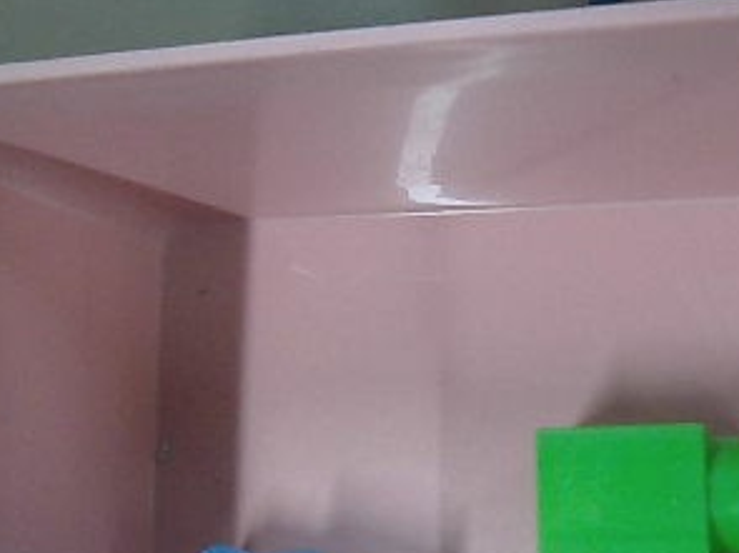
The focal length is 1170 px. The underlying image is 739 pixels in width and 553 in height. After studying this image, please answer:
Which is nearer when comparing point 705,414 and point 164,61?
point 164,61

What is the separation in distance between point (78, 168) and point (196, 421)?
0.262ft

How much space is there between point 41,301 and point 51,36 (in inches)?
4.29

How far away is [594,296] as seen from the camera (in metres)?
0.293

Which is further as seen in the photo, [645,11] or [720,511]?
[720,511]

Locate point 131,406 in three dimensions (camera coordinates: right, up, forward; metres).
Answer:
(-0.066, -0.036, 0.331)

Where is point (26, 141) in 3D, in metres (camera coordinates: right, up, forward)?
(-0.077, 0.030, 0.276)

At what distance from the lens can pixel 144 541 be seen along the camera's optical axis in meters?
0.333

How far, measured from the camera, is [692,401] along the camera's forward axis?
280 mm

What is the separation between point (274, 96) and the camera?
236 mm

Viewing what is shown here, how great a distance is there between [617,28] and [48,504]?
0.190 metres

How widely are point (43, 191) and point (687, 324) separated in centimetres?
16.3

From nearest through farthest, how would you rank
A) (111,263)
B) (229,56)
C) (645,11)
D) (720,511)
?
(645,11) → (229,56) → (720,511) → (111,263)

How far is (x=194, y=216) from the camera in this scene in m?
0.336

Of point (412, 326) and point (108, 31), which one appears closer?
point (412, 326)

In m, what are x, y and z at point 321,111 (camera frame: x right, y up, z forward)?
(-0.009, 0.033, 0.243)

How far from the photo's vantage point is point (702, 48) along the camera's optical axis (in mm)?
198

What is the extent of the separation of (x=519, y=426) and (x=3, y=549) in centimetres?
12.9

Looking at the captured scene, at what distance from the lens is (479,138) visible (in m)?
0.252

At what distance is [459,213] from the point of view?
312 mm

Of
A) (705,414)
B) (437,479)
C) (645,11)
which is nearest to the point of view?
(645,11)

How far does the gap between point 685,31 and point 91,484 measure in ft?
0.657

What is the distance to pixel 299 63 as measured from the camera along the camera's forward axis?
21.7 cm
